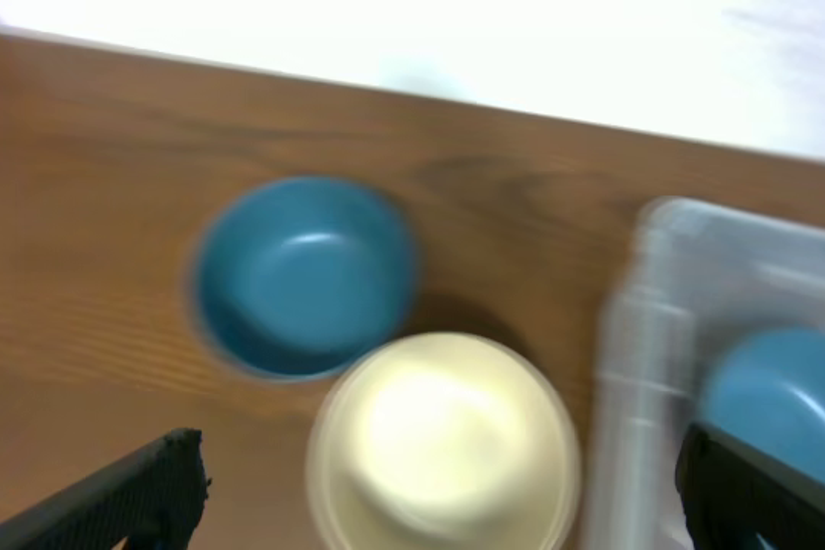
**Question:** How far is the white bowl at pixel (443,471) from where the fingertips are?
**Answer:** Around 12.1 inches, I'd say.

**Question:** Check whether the blue bowl at pixel (307,262) lies right of the TCP.
**Answer:** no

**Question:** Depth estimate for the blue bowl at pixel (307,262), please.
**Answer:** Looks like 17.6 inches.

